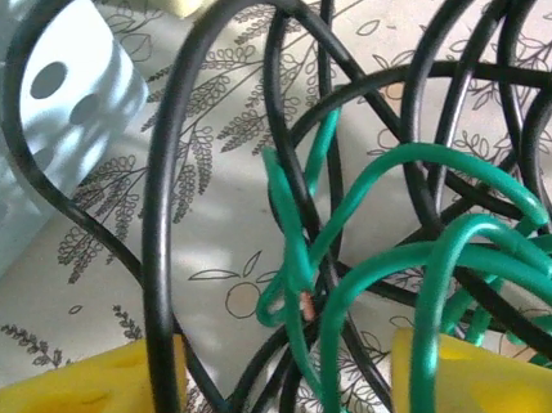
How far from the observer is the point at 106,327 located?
12.0cm

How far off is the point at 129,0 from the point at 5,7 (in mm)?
75

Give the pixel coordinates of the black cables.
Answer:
[161,250]

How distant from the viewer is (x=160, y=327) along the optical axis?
63 mm

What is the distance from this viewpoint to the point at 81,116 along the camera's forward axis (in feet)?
0.329

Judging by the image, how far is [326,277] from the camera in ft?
0.341

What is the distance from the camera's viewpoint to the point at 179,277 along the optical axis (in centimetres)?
12.1

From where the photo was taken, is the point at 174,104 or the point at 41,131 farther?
the point at 41,131

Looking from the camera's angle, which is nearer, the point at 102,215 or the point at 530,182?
the point at 530,182

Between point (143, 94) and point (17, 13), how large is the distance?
0.158 feet

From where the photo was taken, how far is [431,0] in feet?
0.418

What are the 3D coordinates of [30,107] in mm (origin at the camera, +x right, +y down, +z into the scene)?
(-42, -17, 85)

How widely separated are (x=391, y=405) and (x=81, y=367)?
64 mm

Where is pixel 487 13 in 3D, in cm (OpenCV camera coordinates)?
(3.8, -3.5, 8.8)

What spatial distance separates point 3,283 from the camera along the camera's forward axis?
0.410 feet

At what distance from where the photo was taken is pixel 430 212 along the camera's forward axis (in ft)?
0.305

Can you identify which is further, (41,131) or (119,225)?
(119,225)

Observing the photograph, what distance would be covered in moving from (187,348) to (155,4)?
3.41 inches
